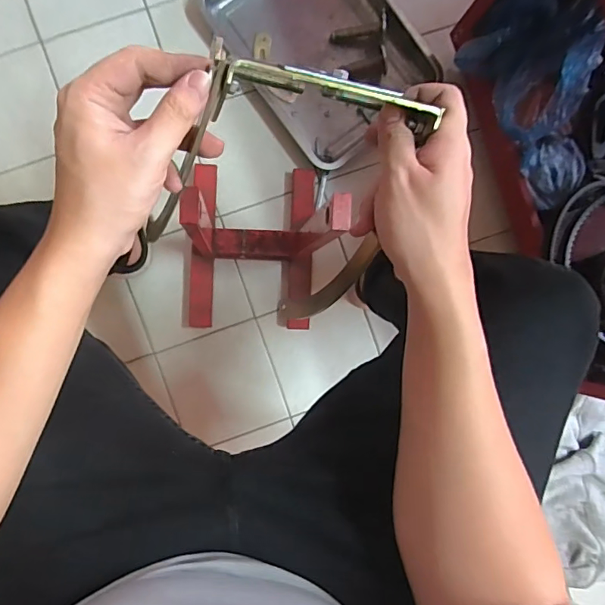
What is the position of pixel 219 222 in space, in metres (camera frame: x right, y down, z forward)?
(-0.154, -0.146, 0.848)

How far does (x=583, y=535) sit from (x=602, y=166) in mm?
664

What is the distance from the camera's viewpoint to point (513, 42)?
73.9cm

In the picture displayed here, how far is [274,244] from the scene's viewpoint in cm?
75.7

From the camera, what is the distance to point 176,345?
855 millimetres

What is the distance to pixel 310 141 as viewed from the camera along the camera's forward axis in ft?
2.805

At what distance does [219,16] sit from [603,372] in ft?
2.900

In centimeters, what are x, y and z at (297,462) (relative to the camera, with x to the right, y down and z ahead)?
(-0.5, 13.4, 39.2)

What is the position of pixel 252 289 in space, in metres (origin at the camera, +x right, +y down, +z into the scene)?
(-0.095, -0.023, 0.859)

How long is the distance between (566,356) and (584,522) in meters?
0.706

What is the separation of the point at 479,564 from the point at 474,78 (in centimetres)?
74.1

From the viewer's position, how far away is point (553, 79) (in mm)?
724

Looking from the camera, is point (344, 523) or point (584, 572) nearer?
point (344, 523)

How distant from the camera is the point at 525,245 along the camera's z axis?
2.643 feet

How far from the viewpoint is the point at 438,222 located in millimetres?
276

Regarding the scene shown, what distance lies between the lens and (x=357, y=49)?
0.858 metres

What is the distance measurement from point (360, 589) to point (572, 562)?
0.773m

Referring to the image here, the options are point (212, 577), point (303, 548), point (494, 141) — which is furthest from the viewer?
point (494, 141)

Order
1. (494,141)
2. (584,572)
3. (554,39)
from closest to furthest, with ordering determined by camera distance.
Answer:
(554,39)
(494,141)
(584,572)

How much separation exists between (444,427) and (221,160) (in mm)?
710

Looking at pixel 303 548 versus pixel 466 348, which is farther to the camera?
pixel 303 548

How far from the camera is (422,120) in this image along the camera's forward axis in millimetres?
297
